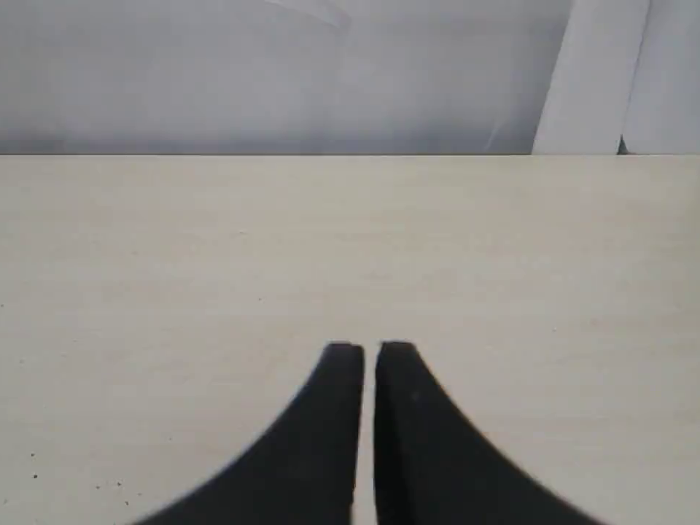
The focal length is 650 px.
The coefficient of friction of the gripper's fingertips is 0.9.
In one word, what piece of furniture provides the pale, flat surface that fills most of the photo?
Table
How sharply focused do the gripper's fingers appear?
Slightly blurred
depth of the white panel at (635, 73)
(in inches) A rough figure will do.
26
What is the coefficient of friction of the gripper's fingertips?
The coefficient of friction of the gripper's fingertips is 0.9.
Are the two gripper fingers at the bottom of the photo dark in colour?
Yes, both gripper fingers are dark in colour.
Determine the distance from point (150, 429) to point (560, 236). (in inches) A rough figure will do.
15
